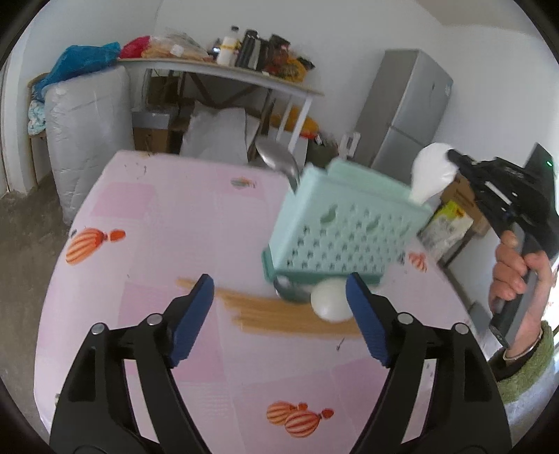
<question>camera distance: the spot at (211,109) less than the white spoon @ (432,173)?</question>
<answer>no</answer>
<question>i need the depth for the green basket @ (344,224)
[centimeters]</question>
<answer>Maybe 20.5 centimeters.</answer>
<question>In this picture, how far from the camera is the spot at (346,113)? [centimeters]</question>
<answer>It's 201.5 centimeters away.</answer>
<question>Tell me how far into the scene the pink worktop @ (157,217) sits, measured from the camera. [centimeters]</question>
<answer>About 25.1 centimeters.</answer>
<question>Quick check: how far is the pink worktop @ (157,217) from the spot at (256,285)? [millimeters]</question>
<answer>I get 158 millimeters.</answer>
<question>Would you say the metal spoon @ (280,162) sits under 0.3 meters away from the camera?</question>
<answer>yes</answer>
